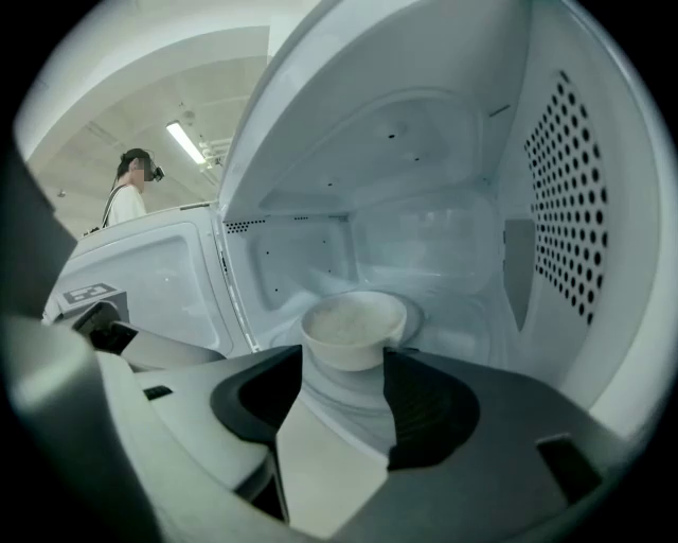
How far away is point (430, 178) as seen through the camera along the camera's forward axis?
0.183 meters

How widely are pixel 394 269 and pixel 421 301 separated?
0.346 feet

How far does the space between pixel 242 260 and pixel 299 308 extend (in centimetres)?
12.6

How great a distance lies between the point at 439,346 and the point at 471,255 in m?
0.155

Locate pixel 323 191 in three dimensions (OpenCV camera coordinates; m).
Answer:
(-0.023, -0.103, 0.199)

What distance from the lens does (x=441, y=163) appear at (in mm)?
139

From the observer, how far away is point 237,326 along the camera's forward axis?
0.201 meters

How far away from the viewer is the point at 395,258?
1.048ft

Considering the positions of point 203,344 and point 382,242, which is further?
point 382,242

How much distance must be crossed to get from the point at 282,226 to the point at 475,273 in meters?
0.313

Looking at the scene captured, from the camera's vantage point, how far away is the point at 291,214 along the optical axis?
0.819ft

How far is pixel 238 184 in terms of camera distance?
0.308 ft

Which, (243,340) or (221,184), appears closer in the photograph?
(221,184)

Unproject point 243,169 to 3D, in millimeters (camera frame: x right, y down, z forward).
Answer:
(-61, -62, 81)

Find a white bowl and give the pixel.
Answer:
(352, 323)

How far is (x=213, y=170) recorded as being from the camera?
2.189 meters

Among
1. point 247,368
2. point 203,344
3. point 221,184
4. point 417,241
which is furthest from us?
point 417,241

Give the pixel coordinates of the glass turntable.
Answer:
(417,318)

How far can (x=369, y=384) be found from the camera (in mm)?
115
